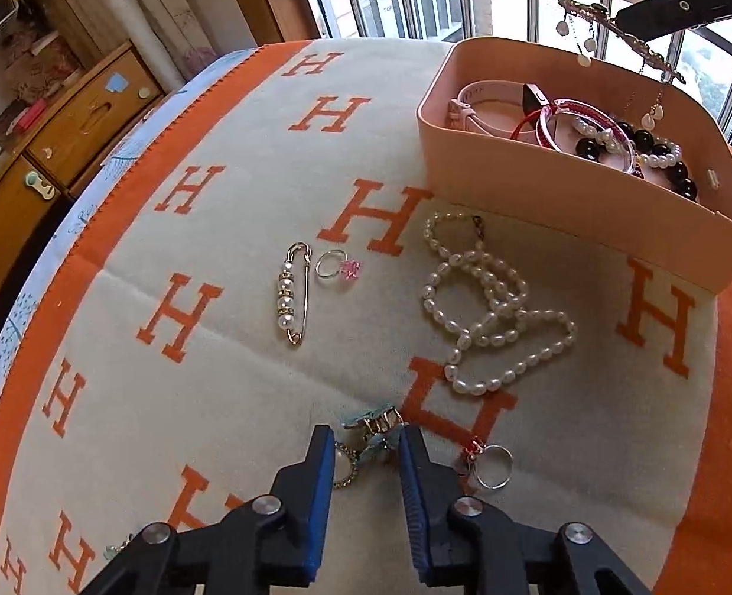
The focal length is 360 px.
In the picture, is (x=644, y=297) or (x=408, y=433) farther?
(x=644, y=297)

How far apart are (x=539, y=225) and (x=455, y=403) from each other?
0.324 feet

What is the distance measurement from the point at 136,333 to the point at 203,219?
0.273 feet

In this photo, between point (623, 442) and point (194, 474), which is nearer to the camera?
point (623, 442)

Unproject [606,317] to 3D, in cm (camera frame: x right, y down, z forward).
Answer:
(10.7, 0.5, 13.6)

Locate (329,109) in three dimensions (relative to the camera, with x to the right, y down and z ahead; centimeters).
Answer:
(-2.6, -14.2, 24.6)

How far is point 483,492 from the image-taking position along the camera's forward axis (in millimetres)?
115

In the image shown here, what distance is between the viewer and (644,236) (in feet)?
0.438

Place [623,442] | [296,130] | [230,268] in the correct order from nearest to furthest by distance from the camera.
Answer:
[623,442], [230,268], [296,130]

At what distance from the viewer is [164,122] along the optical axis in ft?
1.058

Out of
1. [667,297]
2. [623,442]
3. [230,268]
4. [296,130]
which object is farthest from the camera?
[296,130]

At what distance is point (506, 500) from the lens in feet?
0.365

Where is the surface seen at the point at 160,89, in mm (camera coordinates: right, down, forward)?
(-500, -543, 695)

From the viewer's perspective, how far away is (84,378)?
7.02 inches

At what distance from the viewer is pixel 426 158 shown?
164 millimetres

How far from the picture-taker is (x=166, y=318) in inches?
7.20

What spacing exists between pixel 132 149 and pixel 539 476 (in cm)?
44.4

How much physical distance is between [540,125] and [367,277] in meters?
0.120

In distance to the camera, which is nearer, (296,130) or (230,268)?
(230,268)

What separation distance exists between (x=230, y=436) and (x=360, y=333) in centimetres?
7.4

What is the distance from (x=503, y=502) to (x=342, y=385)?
0.262 feet

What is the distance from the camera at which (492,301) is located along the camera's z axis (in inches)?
5.81

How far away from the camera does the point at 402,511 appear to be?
117mm
